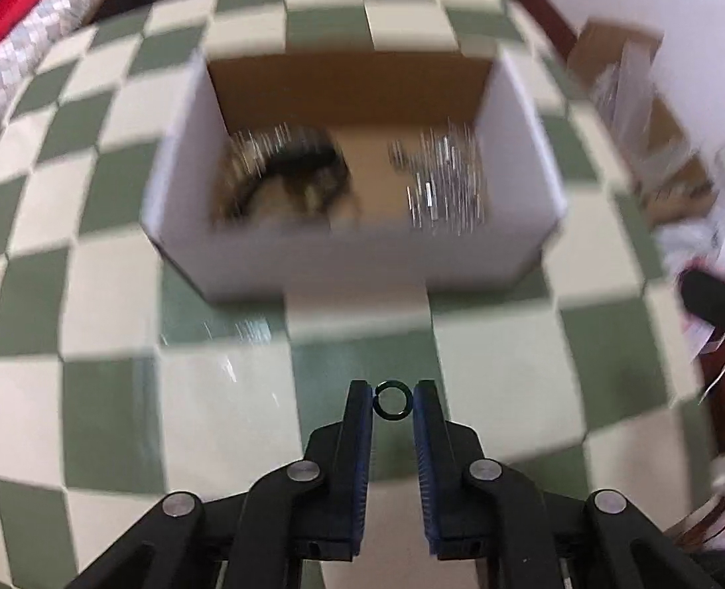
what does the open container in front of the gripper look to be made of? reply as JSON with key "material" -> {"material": "cardboard"}
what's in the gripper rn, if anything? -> a small dark ring
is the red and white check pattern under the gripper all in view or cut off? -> The checks are green and off-white, not red and white, and they run out of frame.
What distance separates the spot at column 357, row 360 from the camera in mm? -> Depth: 207mm.
